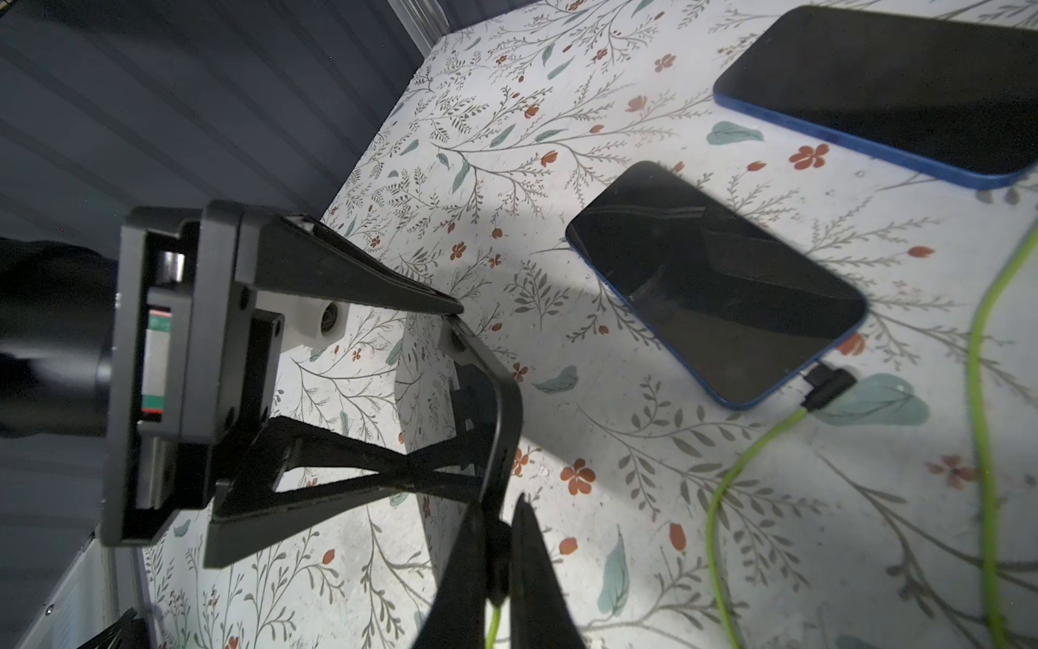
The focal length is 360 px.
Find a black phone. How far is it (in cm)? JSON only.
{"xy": [740, 305], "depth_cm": 17.6}
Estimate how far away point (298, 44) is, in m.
0.492
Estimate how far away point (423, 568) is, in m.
0.203
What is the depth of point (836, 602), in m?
0.124
